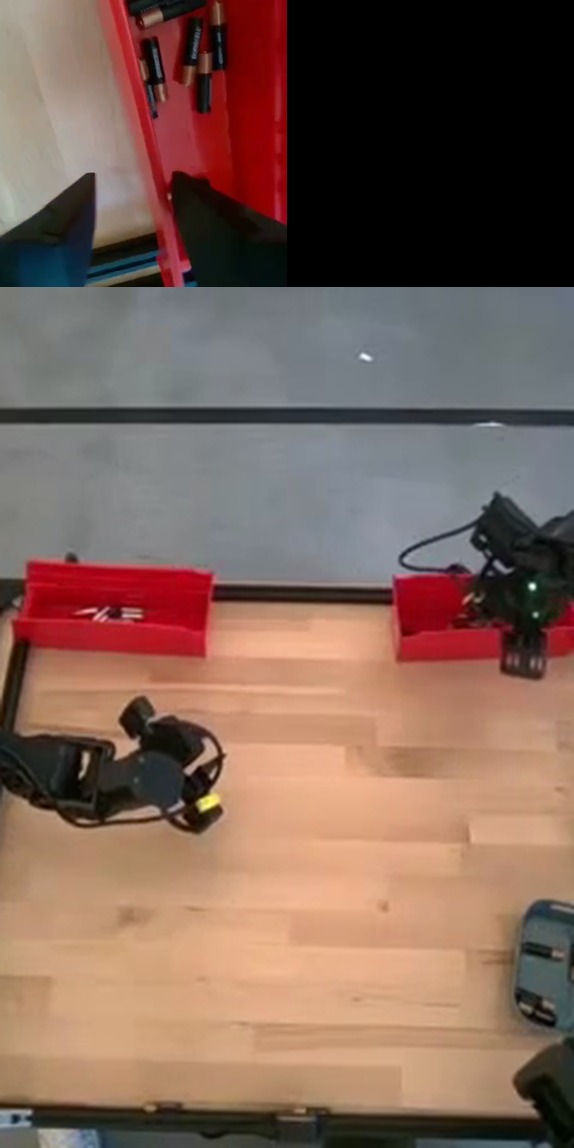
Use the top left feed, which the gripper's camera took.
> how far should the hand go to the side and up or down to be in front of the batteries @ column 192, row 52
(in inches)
Right by 1.8 in, then up by 2.1 in.
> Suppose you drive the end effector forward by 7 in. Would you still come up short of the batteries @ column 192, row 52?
No.
